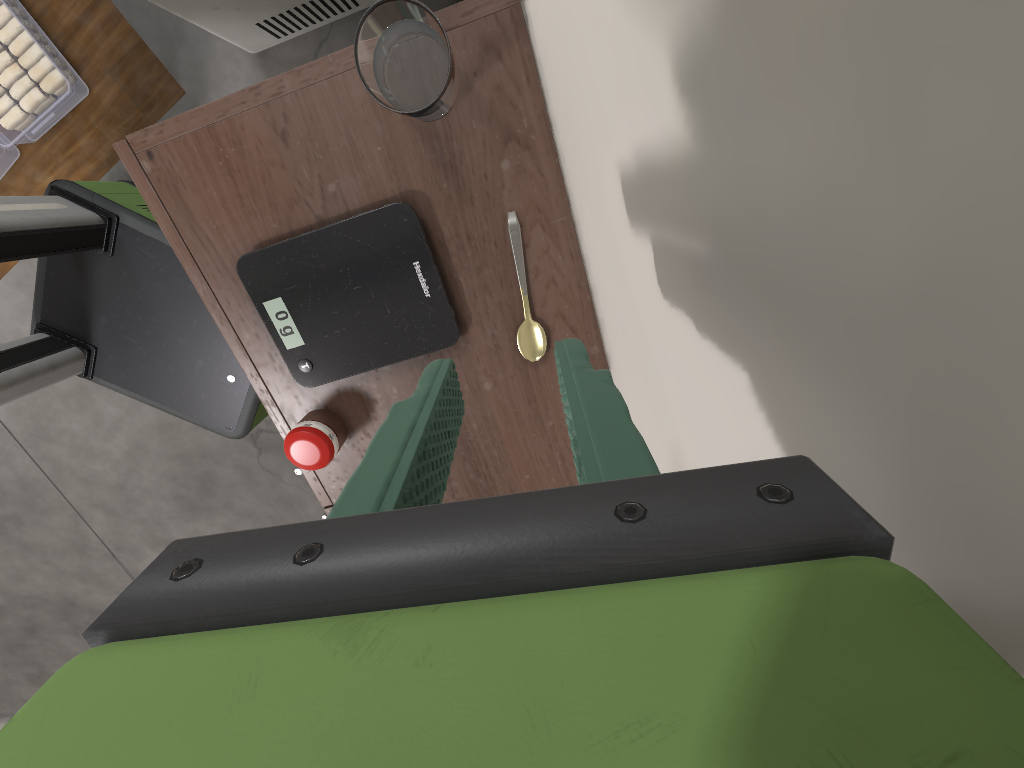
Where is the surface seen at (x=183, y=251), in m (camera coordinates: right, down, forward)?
(-0.380, -0.153, 0.522)

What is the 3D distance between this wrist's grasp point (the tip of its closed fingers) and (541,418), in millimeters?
417

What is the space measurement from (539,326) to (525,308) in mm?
28

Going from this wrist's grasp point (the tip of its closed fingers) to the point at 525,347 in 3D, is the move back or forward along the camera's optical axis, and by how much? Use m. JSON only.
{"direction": "forward", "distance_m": 0.369}

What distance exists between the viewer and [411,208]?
48.1cm

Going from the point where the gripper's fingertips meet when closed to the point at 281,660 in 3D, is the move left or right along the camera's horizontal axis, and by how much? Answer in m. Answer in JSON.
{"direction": "left", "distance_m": 0.026}

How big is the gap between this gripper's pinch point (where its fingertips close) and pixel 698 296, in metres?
0.077

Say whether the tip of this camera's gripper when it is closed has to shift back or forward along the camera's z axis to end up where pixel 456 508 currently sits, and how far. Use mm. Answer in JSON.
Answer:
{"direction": "back", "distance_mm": 111}

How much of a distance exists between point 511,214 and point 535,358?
0.170m

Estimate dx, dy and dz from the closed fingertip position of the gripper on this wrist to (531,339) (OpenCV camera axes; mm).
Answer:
(26, -51, 368)

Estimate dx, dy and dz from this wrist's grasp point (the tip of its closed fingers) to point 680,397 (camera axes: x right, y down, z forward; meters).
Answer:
(0.086, 0.010, 0.041)

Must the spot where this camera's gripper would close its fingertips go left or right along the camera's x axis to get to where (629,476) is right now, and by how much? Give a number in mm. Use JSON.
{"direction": "right", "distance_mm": 25}

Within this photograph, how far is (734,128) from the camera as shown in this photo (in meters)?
0.101

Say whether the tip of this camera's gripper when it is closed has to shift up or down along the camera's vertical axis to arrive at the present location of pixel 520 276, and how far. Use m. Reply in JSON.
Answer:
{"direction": "up", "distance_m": 0.121}

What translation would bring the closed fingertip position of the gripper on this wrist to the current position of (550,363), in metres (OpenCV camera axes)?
(0.050, -0.023, 0.381)

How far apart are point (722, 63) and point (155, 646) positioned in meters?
0.145

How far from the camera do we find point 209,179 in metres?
0.489

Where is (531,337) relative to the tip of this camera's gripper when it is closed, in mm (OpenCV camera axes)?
(25, -54, 367)

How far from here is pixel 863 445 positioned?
0.281ft

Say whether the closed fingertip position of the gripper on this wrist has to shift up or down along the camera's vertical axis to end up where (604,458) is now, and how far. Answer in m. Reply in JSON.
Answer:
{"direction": "down", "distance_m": 0.019}
